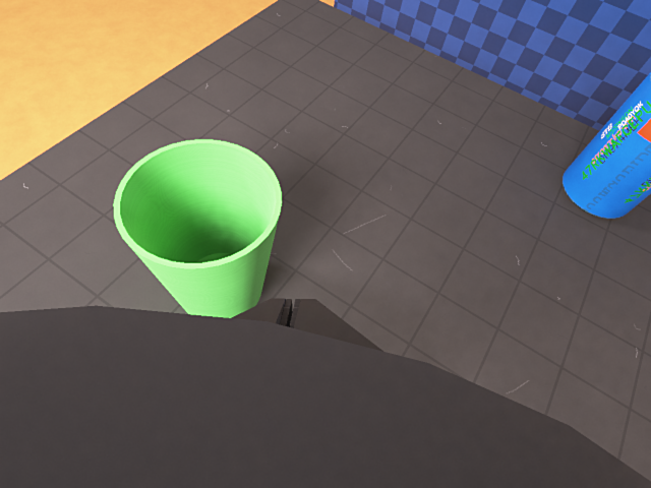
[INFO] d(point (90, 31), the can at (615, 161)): 1779 mm
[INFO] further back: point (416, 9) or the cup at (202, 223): point (416, 9)
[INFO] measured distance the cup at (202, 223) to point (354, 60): 293 mm
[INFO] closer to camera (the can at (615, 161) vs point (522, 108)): the can at (615, 161)
